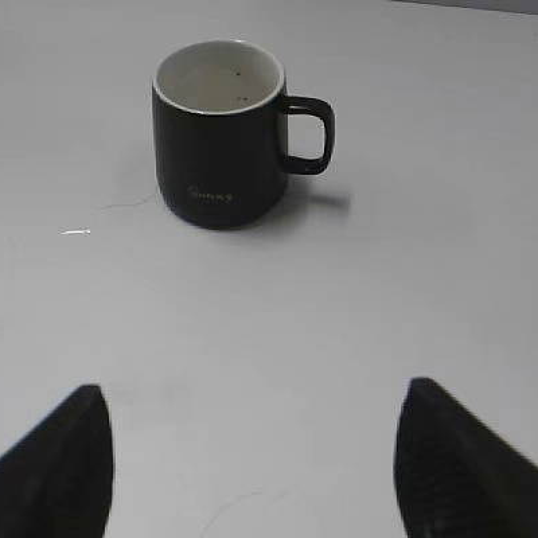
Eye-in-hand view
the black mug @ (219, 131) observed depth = 37 cm.
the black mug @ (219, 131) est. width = 11 cm.
